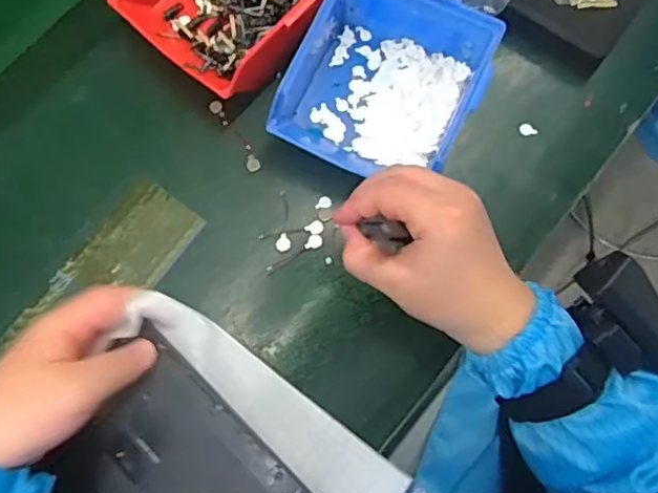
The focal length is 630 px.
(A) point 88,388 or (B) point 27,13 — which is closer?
(A) point 88,388

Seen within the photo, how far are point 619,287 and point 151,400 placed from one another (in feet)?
0.852

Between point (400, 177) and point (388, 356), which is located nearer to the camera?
point (400, 177)

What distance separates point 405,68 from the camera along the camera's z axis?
1.572 ft

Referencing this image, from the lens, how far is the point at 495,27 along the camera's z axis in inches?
16.93

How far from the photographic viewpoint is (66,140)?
1.479 feet

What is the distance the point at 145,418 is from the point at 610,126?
0.395 meters

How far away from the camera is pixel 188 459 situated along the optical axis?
341 millimetres

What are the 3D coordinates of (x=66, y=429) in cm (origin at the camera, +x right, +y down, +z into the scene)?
(-13.0, 9.0, 30.7)

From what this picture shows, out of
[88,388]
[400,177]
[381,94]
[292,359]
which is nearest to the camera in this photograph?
[88,388]

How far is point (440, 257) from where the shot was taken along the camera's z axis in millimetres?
339

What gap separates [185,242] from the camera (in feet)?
1.459

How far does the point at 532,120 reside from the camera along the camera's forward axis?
48.1 centimetres

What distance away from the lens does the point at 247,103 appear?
1.538 feet

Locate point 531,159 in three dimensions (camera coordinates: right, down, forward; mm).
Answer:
(151, -65, 476)

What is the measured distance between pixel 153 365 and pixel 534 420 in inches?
8.73

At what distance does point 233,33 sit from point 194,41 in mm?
31

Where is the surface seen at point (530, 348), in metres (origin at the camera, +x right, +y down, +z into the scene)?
(0.108, 0.055, 0.347)

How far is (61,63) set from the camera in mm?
461

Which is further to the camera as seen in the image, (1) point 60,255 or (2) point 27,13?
(2) point 27,13

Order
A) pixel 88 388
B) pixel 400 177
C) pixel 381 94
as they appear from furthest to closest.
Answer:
pixel 381 94, pixel 400 177, pixel 88 388

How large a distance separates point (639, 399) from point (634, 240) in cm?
89.6

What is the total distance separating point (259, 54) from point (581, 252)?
2.997 feet
